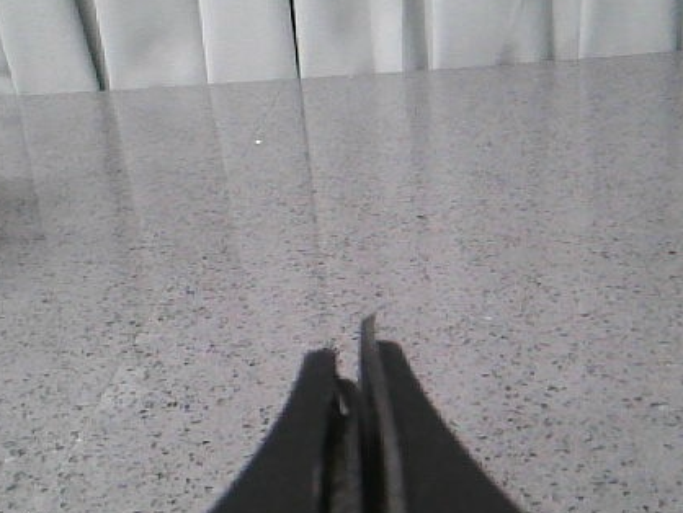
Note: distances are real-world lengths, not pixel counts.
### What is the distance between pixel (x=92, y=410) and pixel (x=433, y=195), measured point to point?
239 millimetres

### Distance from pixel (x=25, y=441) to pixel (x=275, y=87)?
514 millimetres

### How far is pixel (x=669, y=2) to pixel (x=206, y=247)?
518 millimetres

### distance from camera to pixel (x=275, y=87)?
751 millimetres

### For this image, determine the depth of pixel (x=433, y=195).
469 millimetres

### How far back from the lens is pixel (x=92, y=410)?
304 millimetres

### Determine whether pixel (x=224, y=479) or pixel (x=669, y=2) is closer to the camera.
Pixel (x=224, y=479)

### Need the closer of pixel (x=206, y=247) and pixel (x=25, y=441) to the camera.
Pixel (x=25, y=441)

